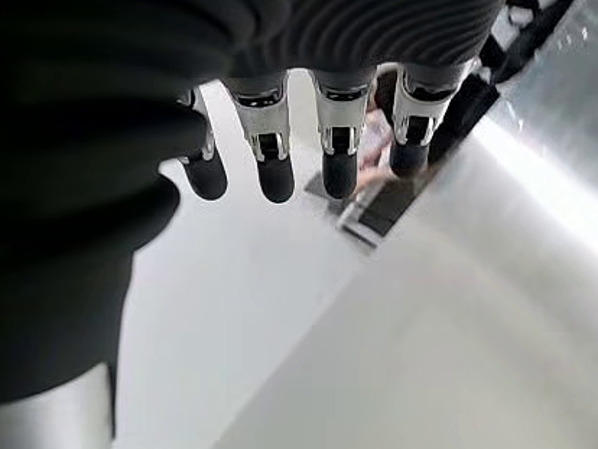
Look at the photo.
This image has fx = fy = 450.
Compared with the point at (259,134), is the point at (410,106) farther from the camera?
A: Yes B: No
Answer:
B
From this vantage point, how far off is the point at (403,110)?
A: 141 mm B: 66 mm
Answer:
A
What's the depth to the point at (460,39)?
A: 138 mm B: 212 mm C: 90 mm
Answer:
C
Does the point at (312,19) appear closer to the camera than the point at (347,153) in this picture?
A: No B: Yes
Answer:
B
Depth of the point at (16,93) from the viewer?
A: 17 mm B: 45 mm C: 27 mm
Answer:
B
